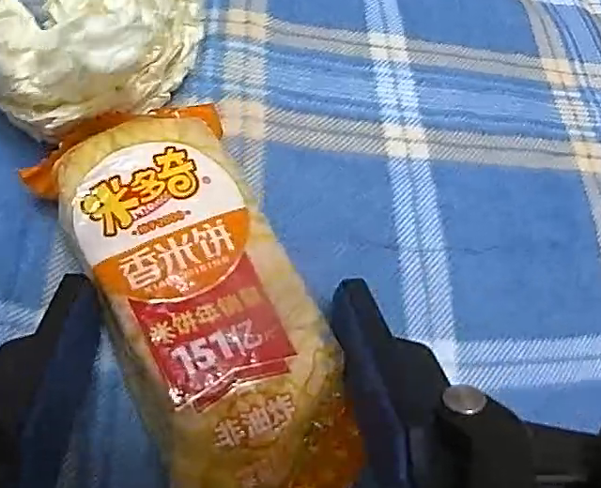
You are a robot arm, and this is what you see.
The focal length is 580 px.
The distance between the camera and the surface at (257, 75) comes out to 163 mm.
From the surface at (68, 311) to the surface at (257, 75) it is 94 mm.
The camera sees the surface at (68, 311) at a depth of 99 mm.
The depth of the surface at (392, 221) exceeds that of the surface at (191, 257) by 38 mm.
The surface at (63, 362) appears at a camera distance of 90 mm.
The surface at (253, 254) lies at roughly 115 mm from the camera.
